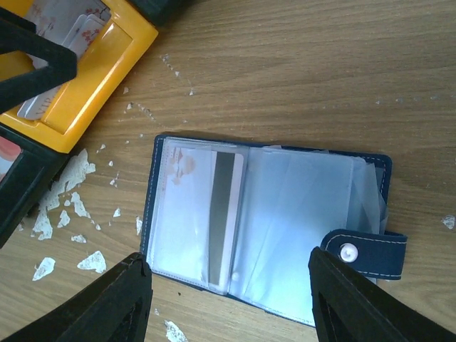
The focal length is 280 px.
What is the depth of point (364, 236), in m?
0.133
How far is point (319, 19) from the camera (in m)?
0.173
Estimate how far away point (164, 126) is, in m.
0.216
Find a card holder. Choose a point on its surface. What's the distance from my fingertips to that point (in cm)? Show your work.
Where the fingertips would meet: at (230, 267), depth ~ 9.6 cm
Card holder: at (238, 214), depth ~ 17.5 cm
Ahead = object depth - fingertip depth = 17.5 - 9.6 = 7.9 cm
Right of the fingertips ~ 0.5 cm
Down from the fingertips ~ -0.7 cm
Distance = sqrt(ahead**2 + right**2 + down**2) = sqrt(7.9**2 + 0.5**2 + (-0.7)**2) = 7.9 cm
